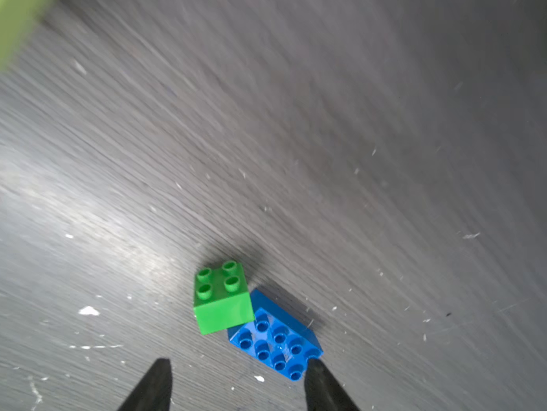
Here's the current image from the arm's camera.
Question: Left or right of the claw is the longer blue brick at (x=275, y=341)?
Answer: Right

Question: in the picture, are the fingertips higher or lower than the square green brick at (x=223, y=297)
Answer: Lower

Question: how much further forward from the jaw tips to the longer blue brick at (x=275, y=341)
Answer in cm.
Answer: ~6 centimetres

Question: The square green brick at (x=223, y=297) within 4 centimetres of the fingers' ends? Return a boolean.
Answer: False

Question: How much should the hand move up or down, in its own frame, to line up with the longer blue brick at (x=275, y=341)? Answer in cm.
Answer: Down by 5 centimetres

